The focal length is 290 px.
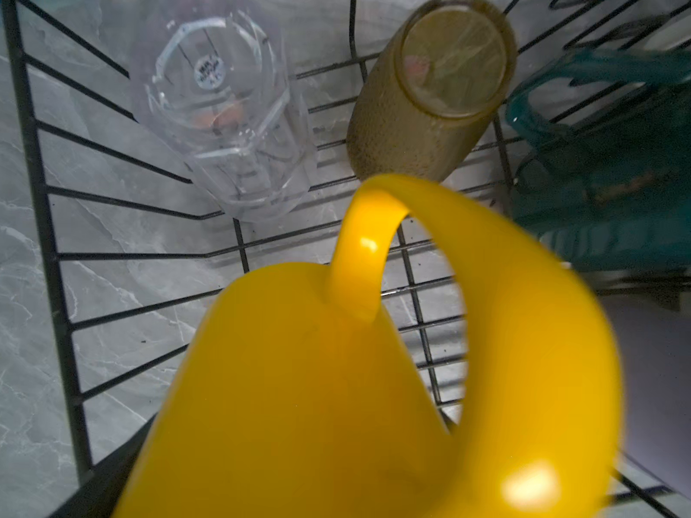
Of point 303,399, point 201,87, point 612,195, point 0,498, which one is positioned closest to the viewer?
point 303,399

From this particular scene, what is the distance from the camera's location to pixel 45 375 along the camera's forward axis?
195 millimetres

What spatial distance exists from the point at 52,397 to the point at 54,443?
34 millimetres

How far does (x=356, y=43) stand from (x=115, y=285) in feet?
0.853

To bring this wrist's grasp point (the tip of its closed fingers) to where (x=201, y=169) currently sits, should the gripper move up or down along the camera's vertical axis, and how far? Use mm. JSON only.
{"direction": "up", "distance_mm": 89}

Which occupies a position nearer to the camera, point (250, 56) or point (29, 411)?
point (250, 56)

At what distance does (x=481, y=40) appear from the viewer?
0.127 meters

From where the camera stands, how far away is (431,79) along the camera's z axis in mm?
125

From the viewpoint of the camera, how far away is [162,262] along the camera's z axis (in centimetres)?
20.9

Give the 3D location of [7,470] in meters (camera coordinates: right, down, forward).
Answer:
(-0.268, 0.158, 0.189)

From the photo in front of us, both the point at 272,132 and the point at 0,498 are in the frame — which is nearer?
the point at 272,132

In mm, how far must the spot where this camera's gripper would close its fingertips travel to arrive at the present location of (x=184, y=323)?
161

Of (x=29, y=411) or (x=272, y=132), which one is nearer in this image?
(x=272, y=132)

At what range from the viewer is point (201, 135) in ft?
0.356

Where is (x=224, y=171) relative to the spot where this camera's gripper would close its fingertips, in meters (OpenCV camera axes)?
(-0.039, -0.088, 0.029)

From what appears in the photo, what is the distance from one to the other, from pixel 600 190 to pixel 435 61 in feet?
0.316

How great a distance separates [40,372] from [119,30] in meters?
0.267

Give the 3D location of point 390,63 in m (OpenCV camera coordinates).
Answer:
(0.018, -0.077, 0.126)

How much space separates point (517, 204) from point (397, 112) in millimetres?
116

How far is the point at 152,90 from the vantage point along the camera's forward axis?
0.108 m

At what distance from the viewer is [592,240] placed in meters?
0.168

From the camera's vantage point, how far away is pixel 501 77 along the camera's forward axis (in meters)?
0.129

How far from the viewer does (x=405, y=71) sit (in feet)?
0.408

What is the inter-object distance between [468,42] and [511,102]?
77 mm

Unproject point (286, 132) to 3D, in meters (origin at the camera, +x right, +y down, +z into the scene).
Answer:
(-0.027, -0.053, 0.128)

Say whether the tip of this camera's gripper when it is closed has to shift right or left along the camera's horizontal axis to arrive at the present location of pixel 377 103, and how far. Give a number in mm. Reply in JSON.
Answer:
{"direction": "right", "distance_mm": 29}

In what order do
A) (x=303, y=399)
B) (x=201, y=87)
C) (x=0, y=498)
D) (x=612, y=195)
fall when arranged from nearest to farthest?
(x=303, y=399) < (x=201, y=87) < (x=612, y=195) < (x=0, y=498)
